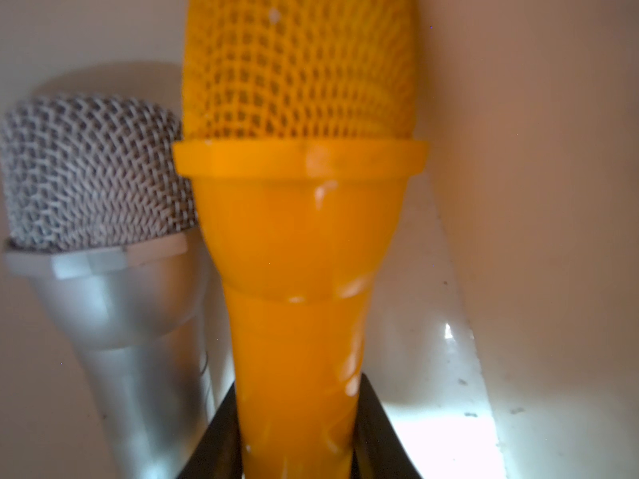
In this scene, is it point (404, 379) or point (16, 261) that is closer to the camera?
point (16, 261)

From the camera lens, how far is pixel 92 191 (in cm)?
6.2

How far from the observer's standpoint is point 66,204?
2.40 inches

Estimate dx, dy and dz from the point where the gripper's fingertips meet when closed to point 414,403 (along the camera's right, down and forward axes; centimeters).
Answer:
(4.3, 0.6, 0.8)

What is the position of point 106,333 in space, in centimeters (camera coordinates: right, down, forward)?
(-5.9, 2.4, 6.9)

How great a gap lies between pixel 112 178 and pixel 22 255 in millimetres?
27

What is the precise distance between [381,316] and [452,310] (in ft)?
0.074

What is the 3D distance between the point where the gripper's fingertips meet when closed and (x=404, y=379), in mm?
40

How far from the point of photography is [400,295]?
95 mm

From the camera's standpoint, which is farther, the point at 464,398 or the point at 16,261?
the point at 464,398

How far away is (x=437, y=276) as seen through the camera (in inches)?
3.59

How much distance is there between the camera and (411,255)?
9.1cm

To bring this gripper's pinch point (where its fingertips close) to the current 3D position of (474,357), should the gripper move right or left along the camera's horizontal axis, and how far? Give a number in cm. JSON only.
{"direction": "right", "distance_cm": 6.0}

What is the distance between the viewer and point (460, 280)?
9.0cm

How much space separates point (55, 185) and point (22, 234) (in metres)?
0.015

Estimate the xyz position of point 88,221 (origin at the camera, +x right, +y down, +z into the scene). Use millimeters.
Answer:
(-58, -4, 62)

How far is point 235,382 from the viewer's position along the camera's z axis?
70 mm

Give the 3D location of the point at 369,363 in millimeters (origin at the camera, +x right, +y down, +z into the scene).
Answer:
(18, 43, 103)

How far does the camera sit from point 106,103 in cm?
6.2

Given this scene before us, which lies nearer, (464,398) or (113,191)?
(113,191)

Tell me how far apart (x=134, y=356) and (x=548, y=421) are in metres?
0.133

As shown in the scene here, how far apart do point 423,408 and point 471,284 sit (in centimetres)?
4.8

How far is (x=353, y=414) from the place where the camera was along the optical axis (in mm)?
73

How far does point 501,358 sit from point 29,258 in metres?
0.137
